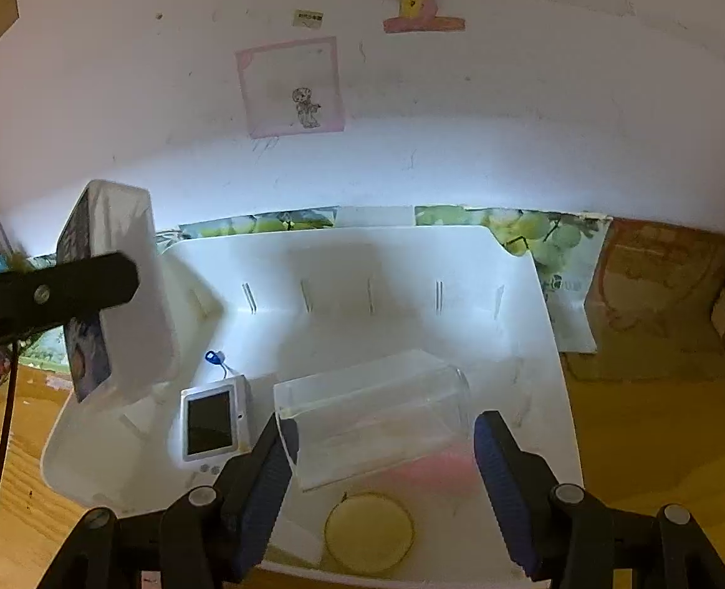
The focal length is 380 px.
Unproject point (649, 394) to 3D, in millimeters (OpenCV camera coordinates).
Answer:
(226, 76, 234)

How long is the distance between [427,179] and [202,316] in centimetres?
24.8

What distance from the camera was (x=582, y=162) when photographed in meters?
0.228

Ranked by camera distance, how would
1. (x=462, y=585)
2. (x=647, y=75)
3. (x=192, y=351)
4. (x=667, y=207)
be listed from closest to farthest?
(x=462, y=585) → (x=647, y=75) → (x=667, y=207) → (x=192, y=351)

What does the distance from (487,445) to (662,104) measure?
0.260m

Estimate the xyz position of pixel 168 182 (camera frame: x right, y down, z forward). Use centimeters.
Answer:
(-16.7, -9.7, 29.0)

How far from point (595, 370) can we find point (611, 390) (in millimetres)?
22

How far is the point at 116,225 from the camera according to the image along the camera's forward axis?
0.126 m

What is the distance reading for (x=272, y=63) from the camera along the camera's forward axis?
220 millimetres

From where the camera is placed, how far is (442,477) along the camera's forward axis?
21.5 centimetres

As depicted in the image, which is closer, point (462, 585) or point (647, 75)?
point (462, 585)

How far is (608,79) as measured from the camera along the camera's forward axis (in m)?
0.184

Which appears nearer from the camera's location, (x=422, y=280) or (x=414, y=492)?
(x=414, y=492)

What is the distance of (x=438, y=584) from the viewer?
11.0 centimetres

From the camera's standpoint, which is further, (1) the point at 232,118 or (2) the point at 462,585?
(1) the point at 232,118

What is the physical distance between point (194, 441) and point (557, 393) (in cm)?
23.0

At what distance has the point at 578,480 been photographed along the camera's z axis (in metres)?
0.129

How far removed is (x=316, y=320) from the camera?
34.2 cm

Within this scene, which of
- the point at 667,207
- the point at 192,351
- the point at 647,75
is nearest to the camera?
the point at 647,75

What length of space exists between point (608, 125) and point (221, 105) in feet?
0.889

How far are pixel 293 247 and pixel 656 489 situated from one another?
0.332 m

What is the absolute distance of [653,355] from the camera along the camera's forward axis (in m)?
0.258

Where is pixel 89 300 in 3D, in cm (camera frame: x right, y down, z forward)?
(-8.7, 0.0, 10.0)
